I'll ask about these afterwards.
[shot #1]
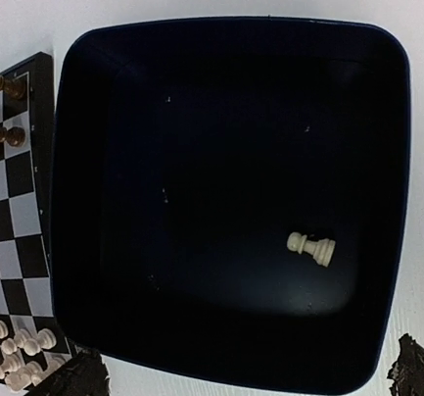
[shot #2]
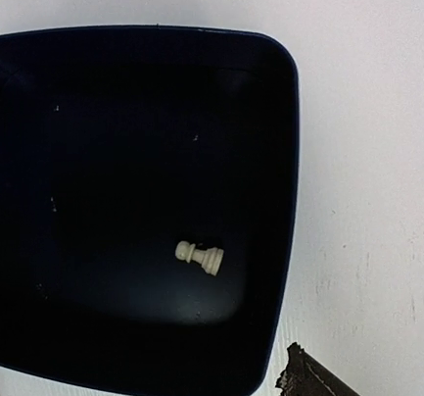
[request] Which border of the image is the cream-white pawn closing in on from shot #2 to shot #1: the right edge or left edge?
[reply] right edge
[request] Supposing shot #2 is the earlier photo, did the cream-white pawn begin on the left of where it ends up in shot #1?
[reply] yes
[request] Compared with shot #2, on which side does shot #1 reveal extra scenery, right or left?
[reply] left
